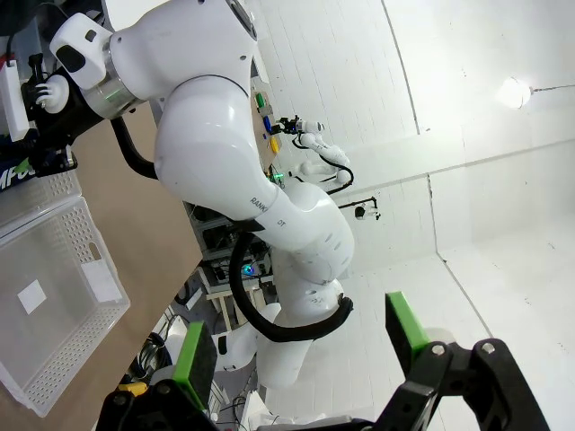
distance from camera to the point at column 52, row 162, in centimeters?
32.2 centimeters
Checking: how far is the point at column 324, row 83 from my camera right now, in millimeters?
3886 millimeters
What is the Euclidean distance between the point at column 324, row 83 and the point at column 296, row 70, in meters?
0.400 meters
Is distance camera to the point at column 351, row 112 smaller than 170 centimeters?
no
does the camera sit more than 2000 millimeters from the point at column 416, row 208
yes
